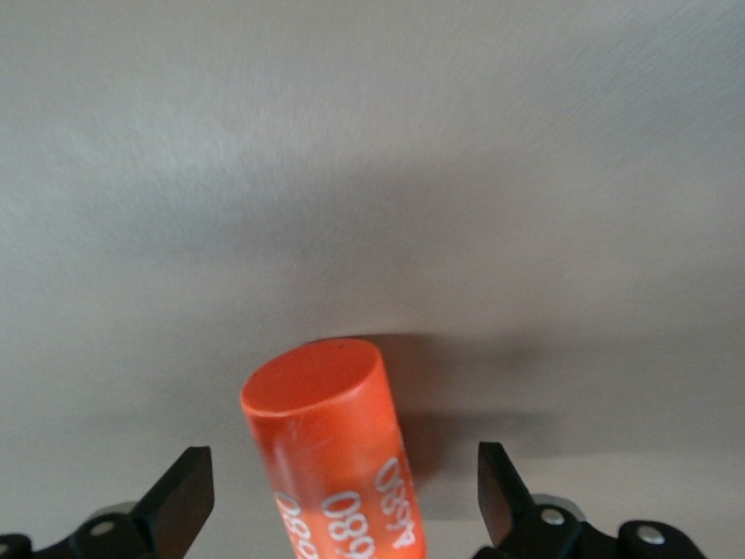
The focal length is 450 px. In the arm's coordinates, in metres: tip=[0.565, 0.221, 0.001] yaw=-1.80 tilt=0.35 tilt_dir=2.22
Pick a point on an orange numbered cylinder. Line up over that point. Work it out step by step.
Orange numbered cylinder: pixel (332, 455)
Spot straight below the gripper: (347, 455)
Error right in the picture ≈ 0.005 m, ignoring height (the point only appears left of the landing spot because of the viewpoint)
Error up in the picture ≈ 0.025 m
Picture right, in the arm's axes = (cos(yaw), sin(yaw)) = (cos(-1.80), sin(-1.80)) = (-0.227, -0.974)
Picture up, in the arm's axes = (-sin(yaw), cos(yaw)) = (0.974, -0.227)
Move = error right × picture right + error up × picture up = 0.005 × (-0.227, -0.974) + 0.025 × (0.974, -0.227) = (0.023, -0.011) m
Goal = tip + move = (0.565, 0.221) + (0.023, -0.011) = (0.588, 0.210) m
Distance to move = √(0.023² + (-0.011)²) = 0.025 m
Lined up before moving (within 0.02 m)? 0.025 ≥ 0.02, so no
